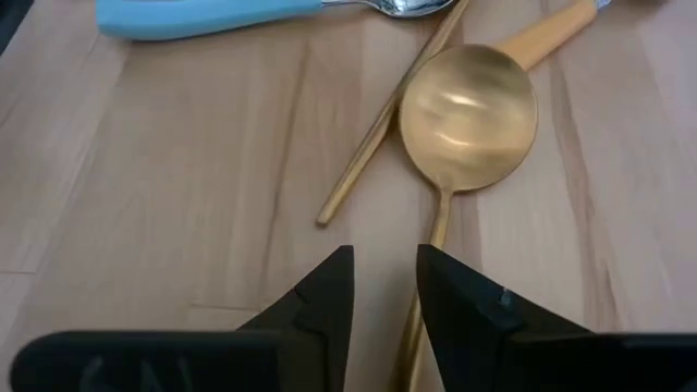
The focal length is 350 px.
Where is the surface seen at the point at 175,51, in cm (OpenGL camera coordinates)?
(-6.8, 5.7, -13.7)

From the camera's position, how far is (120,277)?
105mm

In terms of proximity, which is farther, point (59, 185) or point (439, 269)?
point (59, 185)

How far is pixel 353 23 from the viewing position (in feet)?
0.492

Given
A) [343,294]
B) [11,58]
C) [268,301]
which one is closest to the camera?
[343,294]

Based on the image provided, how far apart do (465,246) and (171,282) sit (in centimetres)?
9.4

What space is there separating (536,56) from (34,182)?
0.190 meters

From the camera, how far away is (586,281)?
4.63 inches

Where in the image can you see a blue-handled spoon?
(218, 13)

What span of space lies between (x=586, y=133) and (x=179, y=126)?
0.157 m

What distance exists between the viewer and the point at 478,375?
6.6cm

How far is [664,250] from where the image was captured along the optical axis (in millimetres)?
124

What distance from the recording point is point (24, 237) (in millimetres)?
107

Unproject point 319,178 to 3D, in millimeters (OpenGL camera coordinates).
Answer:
(-11, 6, -123)

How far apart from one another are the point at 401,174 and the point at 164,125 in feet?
0.282

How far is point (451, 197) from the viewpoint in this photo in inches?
4.82

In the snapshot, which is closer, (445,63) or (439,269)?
(439,269)

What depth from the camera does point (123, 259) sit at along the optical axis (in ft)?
0.351
